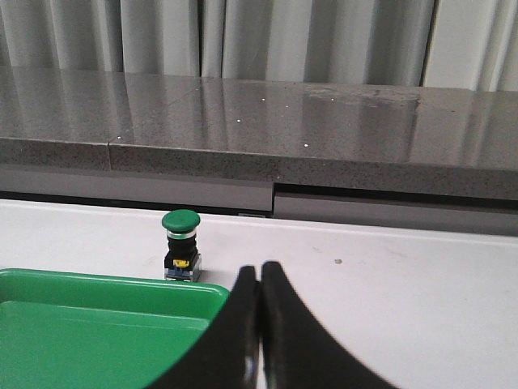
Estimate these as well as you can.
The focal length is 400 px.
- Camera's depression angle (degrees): 26 deg
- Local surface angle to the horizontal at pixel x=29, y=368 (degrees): 3 deg
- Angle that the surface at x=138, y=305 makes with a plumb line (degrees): 24 deg
